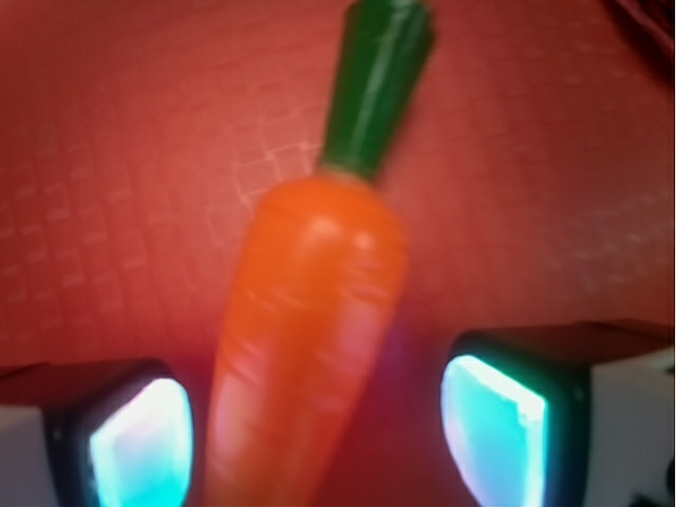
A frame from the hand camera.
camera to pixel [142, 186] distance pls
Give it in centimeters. 8.1 centimeters from the camera.
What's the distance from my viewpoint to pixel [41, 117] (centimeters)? I'd estimate 8.0 centimeters.
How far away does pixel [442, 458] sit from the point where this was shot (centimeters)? Estimated at 8.2 centimeters.
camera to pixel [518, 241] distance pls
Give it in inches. 3.3 inches, roughly.
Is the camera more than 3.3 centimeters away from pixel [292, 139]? Yes
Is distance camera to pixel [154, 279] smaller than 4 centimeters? No
